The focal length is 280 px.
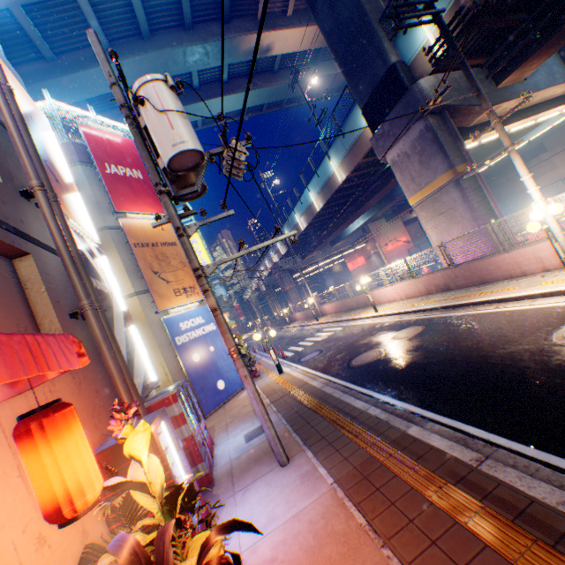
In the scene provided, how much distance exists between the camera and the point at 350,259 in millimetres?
56562

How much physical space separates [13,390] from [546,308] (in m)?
10.5

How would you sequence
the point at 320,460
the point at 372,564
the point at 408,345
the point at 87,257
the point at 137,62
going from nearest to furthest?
the point at 372,564 → the point at 320,460 → the point at 87,257 → the point at 408,345 → the point at 137,62

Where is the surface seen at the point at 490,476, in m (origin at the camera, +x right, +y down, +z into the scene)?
(2.40, 2.24, 3.26)

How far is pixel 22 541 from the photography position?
97.1 inches

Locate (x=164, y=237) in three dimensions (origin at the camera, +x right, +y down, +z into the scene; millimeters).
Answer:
(-5622, -2169, 13477)

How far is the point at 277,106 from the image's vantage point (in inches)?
1355

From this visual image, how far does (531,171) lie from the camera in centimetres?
4541

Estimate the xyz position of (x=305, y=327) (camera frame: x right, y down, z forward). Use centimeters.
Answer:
(228, 461, 2862)

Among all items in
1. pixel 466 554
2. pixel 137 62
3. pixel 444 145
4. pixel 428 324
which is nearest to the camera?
pixel 466 554

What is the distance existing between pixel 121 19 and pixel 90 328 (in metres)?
24.2

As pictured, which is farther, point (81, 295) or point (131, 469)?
point (81, 295)

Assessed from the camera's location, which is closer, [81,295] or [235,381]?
[81,295]

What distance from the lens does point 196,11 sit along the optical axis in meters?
20.5

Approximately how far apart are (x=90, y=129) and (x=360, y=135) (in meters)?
14.7

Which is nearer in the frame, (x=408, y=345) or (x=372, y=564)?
(x=372, y=564)

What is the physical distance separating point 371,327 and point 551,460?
11.6 metres

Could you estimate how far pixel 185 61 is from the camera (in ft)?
71.8

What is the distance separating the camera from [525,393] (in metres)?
4.65

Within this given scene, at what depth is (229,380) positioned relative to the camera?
13.0m

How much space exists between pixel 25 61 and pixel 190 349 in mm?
22768

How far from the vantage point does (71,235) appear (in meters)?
5.90

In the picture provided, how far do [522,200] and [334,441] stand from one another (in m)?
62.9
